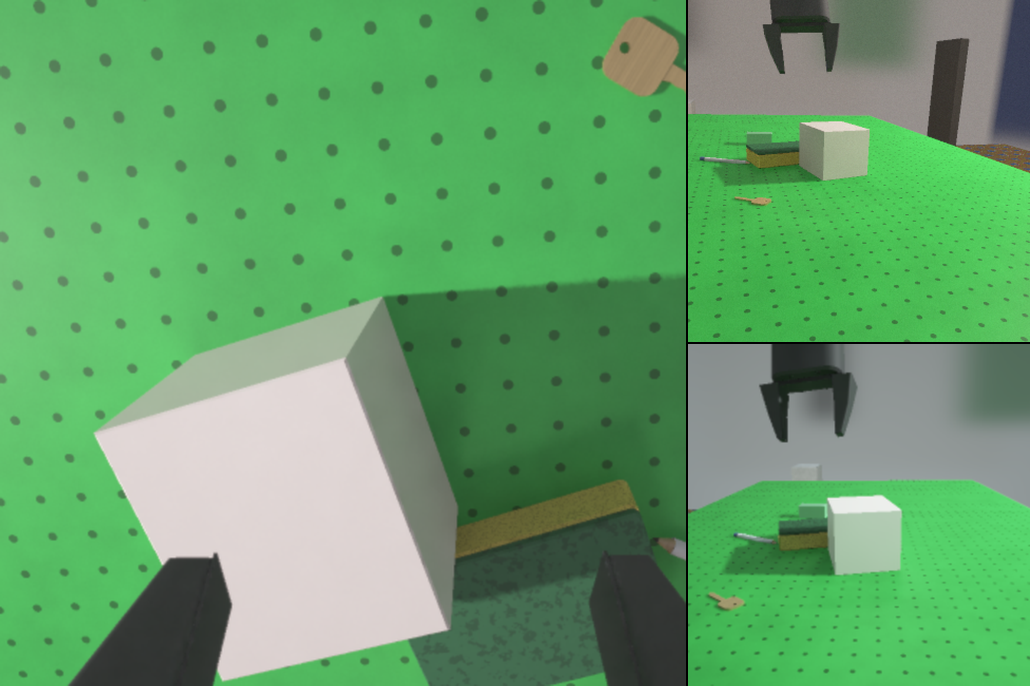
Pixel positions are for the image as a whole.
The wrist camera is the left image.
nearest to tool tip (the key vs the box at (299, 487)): box
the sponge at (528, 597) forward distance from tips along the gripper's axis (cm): 9
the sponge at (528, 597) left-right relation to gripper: right
